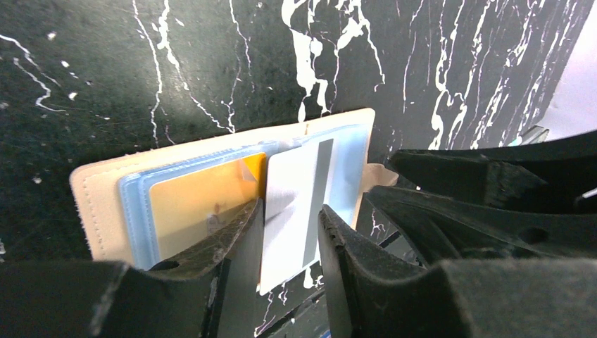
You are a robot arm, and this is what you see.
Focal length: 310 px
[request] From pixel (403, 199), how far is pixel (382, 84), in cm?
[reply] Around 7.5 centimetres, point to point.
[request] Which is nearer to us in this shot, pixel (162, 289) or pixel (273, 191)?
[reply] Pixel (162, 289) is closer.
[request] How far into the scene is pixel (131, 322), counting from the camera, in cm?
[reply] Maybe 3.8 centimetres.
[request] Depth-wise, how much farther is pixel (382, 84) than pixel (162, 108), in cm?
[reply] Pixel (382, 84) is 7.8 centimetres farther back.
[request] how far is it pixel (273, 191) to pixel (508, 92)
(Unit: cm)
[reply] They're about 33.6 centimetres apart.
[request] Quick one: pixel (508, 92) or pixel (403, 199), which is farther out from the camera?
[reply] I'd go with pixel (508, 92).
